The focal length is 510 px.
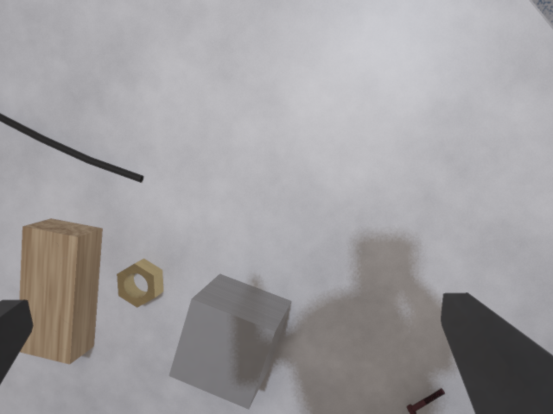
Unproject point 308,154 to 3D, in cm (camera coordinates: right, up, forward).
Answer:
(2.4, 3.9, 38.4)

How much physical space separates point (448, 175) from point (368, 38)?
11.3 centimetres

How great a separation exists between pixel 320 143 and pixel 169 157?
12.1 centimetres

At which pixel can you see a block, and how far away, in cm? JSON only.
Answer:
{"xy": [229, 339], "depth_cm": 35.3}

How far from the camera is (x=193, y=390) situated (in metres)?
0.436

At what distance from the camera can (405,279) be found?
0.383 meters

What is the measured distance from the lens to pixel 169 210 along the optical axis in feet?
1.361

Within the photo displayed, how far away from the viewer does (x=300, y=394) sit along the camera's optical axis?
416mm

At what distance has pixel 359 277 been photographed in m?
0.391

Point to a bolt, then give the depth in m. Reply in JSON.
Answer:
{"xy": [424, 401], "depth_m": 0.389}

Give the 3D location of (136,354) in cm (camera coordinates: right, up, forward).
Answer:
(-12.1, -12.7, 44.2)

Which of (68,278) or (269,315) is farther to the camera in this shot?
(68,278)

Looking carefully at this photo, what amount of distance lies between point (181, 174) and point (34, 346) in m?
0.186

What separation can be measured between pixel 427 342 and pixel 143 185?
25.4cm

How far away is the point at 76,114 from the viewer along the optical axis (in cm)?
41.9

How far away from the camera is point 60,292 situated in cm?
40.7

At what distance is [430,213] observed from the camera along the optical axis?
372 mm

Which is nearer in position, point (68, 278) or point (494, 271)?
point (494, 271)

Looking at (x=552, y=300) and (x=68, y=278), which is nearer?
(x=552, y=300)

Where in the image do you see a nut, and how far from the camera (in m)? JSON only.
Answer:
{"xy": [130, 285], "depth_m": 0.424}
